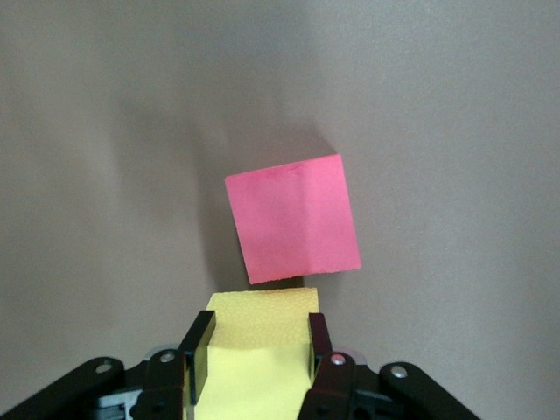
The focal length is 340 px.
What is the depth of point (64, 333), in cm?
27.9
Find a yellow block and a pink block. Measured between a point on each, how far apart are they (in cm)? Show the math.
Yellow block: pixel (257, 380), depth ≈ 13.6 cm
Pink block: pixel (292, 213), depth ≈ 17.5 cm
Difference in the image plane ≈ 6.9 cm
Depth difference = 17.5 - 13.6 = 3.9 cm
Distance = √(difference in the image plane² + depth difference²) = √(6.9² + 3.9²) = 7.9 cm
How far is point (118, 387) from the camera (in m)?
0.11
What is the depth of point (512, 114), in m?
0.20
